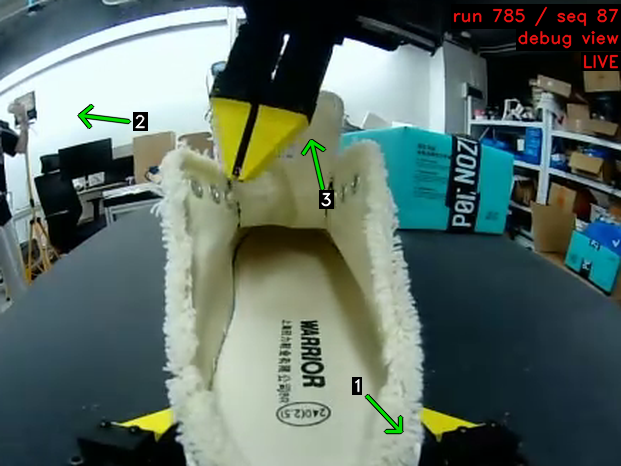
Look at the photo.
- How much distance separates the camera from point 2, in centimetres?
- It's 257.4 cm away.
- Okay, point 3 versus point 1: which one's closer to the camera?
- Point 1, by the look of it.
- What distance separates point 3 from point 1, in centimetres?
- Looks like 14.4 cm.
